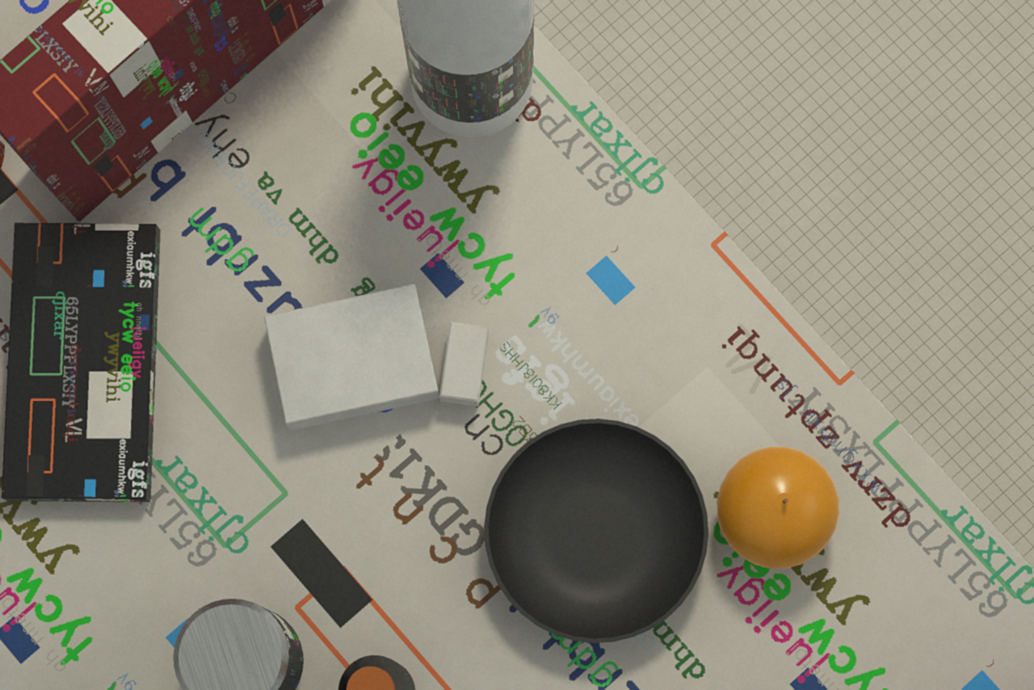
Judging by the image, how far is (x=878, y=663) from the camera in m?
1.528

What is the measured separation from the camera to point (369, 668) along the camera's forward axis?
4.615ft

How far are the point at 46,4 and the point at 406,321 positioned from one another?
0.360 metres

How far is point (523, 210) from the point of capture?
5.193ft

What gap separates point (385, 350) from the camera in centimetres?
153.0

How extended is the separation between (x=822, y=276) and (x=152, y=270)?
0.984 m

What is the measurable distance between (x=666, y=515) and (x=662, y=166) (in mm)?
251

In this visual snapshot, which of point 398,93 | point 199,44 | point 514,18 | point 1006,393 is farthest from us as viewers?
point 1006,393

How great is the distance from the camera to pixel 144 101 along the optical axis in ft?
4.871

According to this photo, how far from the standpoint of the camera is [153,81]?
1468 millimetres

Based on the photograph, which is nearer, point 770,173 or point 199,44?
point 199,44

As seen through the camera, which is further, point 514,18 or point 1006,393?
point 1006,393

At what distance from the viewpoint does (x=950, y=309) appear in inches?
92.25

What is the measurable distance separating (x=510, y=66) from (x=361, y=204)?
0.185m

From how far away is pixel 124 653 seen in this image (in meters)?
1.529

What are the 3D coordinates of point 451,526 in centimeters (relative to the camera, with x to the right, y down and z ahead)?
(-4.6, 12.6, 154.4)

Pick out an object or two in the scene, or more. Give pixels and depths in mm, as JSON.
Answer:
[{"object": "can", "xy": [237, 649], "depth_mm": 1421}, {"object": "box", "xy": [81, 363], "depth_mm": 1543}]

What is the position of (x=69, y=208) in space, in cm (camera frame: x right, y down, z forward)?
(-31.1, -9.5, 154.3)
